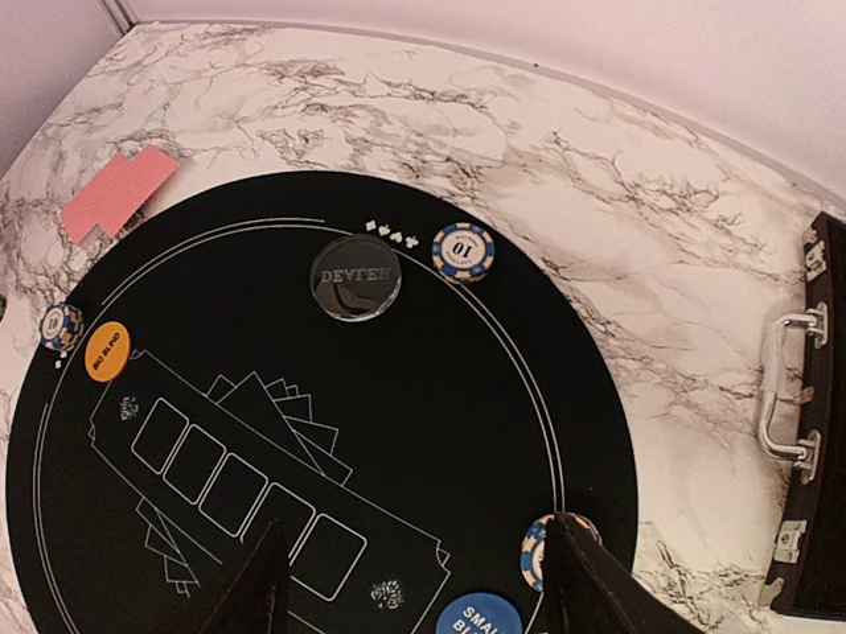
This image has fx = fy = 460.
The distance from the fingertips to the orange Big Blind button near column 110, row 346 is 314 millimetres.
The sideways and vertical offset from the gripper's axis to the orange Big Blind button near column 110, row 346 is 234 millimetres to the left and 67 millimetres down.
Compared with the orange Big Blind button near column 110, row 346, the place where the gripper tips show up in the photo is lower.
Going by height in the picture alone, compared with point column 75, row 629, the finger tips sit higher.
